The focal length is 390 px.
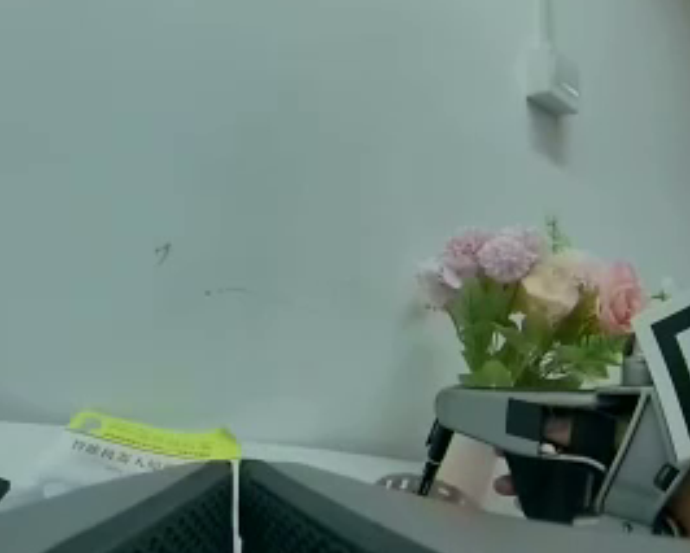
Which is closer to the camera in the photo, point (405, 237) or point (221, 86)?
point (221, 86)

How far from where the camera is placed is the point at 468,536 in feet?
0.243

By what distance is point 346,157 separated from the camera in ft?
1.573

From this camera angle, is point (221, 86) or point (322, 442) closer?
point (221, 86)

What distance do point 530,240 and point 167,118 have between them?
39.1cm

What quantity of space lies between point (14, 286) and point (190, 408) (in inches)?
9.85

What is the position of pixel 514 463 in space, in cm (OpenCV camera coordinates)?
(10.3, 10.7, 22.1)

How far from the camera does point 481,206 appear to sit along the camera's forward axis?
0.589 metres

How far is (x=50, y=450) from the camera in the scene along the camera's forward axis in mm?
291

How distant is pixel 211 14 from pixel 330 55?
0.153 m

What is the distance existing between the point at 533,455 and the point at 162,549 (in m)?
0.198

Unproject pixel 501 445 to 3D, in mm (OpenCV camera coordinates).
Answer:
(91, 93, 214)

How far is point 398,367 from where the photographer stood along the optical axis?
21.86 inches

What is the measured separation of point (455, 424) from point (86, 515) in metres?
0.217

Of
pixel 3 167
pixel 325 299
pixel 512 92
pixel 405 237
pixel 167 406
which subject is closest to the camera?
pixel 3 167

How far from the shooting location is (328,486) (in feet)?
0.305

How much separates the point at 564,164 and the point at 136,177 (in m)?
0.689

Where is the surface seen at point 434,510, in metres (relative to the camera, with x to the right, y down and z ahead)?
(0.023, 0.054, 0.086)

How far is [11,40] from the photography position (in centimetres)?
28.2

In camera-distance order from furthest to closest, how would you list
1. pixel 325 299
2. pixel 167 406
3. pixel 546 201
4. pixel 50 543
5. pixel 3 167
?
pixel 546 201 > pixel 325 299 > pixel 167 406 > pixel 3 167 > pixel 50 543

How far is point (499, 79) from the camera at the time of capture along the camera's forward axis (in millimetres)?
585

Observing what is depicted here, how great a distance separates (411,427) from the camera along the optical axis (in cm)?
58.2
